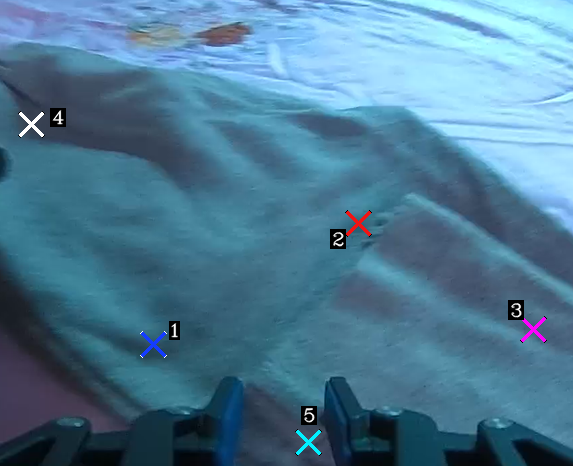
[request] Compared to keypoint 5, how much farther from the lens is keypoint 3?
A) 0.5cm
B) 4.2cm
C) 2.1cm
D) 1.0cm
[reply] B
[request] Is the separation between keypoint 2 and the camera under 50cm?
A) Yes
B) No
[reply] A
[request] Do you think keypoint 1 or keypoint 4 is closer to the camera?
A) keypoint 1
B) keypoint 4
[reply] A
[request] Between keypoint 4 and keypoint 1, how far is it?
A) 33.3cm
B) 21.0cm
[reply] B
